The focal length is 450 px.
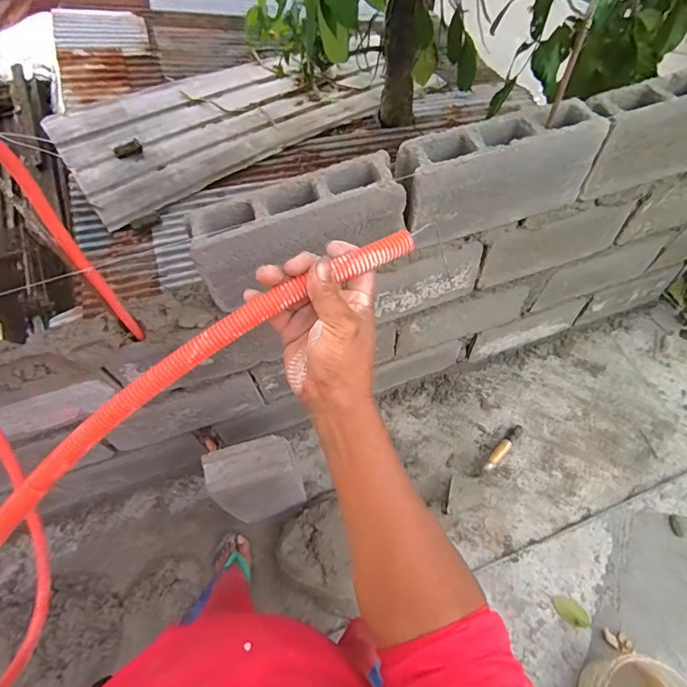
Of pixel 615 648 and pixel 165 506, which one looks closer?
pixel 615 648

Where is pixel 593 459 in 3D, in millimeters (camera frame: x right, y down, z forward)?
(804, 371, 1449)

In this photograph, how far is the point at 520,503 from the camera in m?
1.380

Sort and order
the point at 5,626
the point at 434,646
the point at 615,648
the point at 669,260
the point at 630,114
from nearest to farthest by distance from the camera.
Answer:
1. the point at 434,646
2. the point at 630,114
3. the point at 615,648
4. the point at 5,626
5. the point at 669,260

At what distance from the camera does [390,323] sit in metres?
1.180

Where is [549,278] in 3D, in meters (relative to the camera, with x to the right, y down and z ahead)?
(0.596, -0.188, 1.305)

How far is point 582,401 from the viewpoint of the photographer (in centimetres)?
156.5

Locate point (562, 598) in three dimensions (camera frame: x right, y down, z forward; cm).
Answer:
(60.0, 69.8, 123.3)

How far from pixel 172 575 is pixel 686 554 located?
1480mm

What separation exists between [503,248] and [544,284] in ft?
1.052

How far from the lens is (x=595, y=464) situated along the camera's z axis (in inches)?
56.71

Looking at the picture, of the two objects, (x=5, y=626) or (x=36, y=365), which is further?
(x=5, y=626)

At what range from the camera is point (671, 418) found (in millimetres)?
1524

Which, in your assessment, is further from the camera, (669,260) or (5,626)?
(669,260)

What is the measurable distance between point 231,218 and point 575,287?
109.9 cm

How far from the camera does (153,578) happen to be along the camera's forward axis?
1314 mm

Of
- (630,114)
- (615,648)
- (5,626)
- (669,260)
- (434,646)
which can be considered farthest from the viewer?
(669,260)

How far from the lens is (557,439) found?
147.9 cm

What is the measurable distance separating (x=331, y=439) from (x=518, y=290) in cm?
107.7

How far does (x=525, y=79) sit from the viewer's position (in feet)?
3.433

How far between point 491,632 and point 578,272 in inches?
48.54

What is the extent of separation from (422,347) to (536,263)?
39.6cm

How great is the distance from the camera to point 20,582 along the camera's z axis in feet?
4.537
